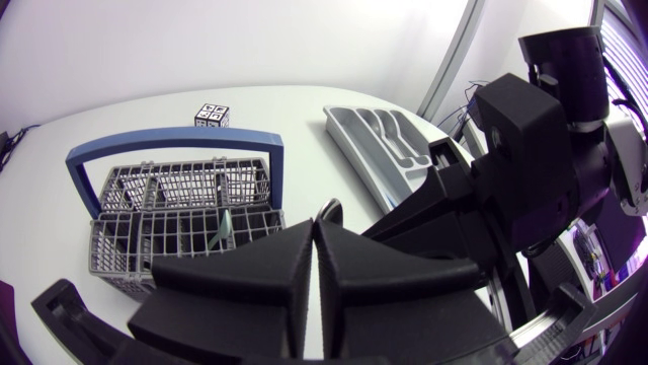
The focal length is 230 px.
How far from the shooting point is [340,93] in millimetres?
802

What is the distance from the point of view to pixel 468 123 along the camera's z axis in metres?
1.066

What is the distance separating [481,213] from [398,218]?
50mm

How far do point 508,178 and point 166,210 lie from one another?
28.1 centimetres

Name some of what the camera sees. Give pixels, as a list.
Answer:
- blue hoop handle (182, 136)

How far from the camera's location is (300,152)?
50.9 cm

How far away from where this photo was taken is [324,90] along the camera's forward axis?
2.580 ft

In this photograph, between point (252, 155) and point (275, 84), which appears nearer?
point (252, 155)

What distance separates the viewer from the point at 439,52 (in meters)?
0.962

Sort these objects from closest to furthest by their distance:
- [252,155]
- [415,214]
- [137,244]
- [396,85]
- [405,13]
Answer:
1. [415,214]
2. [137,244]
3. [252,155]
4. [405,13]
5. [396,85]

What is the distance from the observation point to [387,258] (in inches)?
2.02

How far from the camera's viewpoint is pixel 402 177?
0.463m

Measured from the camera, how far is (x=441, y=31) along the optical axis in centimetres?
86.9

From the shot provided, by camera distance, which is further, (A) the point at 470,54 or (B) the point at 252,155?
(A) the point at 470,54

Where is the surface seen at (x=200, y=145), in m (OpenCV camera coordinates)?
(-0.084, -0.015, 0.155)

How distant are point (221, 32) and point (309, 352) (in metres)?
0.736

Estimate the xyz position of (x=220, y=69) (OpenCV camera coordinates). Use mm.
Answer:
(-287, -293, 615)

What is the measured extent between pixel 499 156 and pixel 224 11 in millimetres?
672
